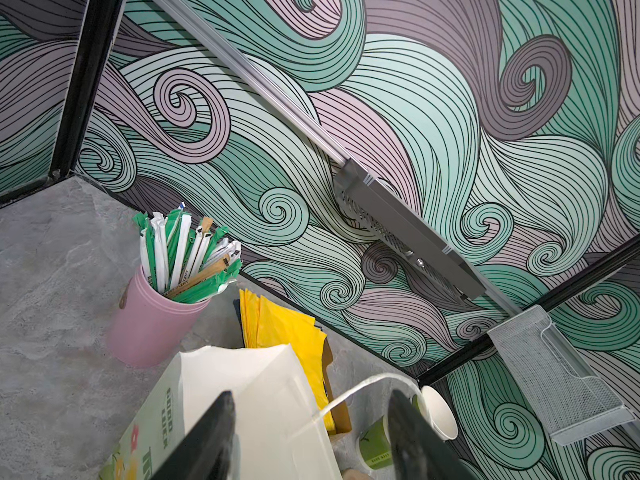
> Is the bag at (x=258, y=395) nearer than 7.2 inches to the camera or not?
Nope.
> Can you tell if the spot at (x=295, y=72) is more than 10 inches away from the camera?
Yep.
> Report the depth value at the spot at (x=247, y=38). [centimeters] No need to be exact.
About 50 centimeters.
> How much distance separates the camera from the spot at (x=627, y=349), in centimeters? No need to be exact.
About 65 centimeters.
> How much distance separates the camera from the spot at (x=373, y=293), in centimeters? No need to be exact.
About 82 centimeters.
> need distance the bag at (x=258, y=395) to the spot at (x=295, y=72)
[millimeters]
About 521 millimeters.
